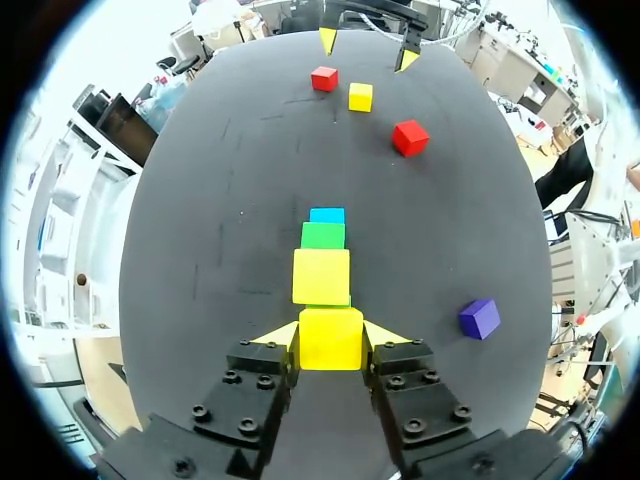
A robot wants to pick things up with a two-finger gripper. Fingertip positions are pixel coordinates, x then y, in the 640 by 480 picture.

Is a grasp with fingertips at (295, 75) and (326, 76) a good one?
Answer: No

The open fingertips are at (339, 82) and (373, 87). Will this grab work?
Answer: No

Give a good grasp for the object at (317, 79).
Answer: [[308, 82], [342, 84]]

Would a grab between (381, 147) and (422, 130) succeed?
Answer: Yes

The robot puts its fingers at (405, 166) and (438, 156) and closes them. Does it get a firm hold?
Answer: No

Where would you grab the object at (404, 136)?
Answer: [[392, 130], [412, 159]]

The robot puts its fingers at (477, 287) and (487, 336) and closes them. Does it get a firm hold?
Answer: Yes

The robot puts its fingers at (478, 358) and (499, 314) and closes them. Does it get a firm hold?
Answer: No

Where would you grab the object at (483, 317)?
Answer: [[463, 341], [484, 294]]

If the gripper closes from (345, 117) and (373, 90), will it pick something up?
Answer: Yes

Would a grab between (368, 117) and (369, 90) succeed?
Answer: Yes

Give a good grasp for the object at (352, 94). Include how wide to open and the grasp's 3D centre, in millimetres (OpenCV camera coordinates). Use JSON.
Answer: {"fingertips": [[341, 100], [378, 104]], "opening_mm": 52, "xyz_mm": [42, -201, 245]}

